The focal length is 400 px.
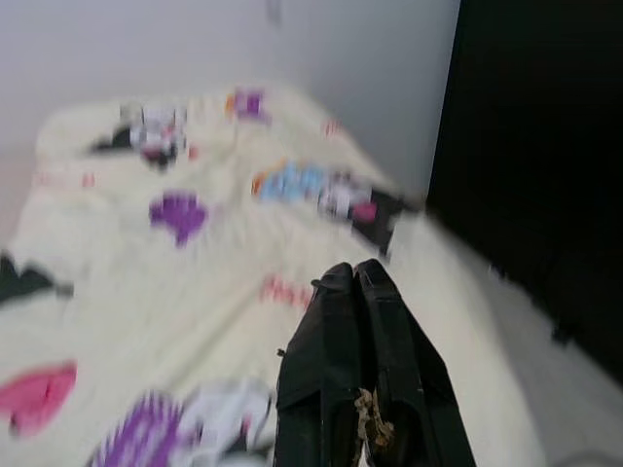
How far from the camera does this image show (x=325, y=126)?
0.87m

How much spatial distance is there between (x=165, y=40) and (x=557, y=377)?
1.20m

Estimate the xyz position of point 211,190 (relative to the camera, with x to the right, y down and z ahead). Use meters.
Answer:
(-0.172, -0.064, 0.684)

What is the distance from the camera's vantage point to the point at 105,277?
0.53m

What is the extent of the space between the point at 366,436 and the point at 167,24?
0.96 m

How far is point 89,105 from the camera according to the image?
0.87 metres

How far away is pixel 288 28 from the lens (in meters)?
0.91

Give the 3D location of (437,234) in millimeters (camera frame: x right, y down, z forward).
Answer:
(192, 12, 596)

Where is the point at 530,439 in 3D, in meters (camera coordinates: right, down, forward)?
(0.211, 0.205, 0.377)

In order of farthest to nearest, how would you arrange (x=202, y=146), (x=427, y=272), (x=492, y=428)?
(x=202, y=146) → (x=427, y=272) → (x=492, y=428)

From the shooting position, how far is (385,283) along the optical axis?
0.296 feet

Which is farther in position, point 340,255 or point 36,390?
point 340,255

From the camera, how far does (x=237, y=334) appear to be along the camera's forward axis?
0.46 metres

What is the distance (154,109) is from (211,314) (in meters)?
0.58

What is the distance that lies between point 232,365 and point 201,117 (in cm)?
61.9

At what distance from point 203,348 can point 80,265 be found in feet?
0.77

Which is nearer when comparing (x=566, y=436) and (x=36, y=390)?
(x=36, y=390)

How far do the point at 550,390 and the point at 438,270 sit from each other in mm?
649

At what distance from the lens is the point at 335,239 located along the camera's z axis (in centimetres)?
58.6

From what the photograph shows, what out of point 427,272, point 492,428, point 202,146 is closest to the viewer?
point 492,428

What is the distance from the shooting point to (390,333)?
0.07 meters

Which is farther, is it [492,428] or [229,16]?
[229,16]

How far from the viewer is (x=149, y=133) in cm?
82.8
